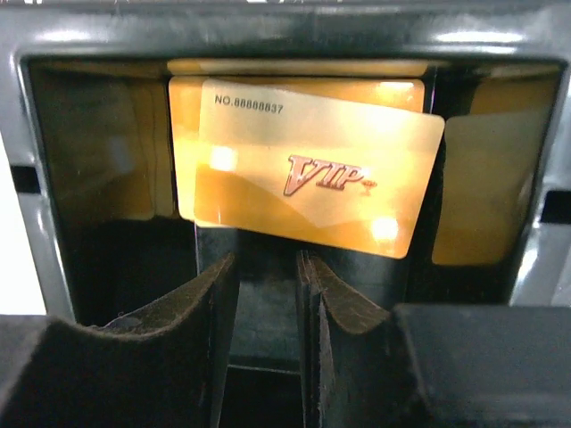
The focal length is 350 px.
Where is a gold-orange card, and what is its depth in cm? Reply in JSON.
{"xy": [322, 169], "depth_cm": 12.4}
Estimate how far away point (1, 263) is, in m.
0.18
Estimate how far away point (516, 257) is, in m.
0.07
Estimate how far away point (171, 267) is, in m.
0.14
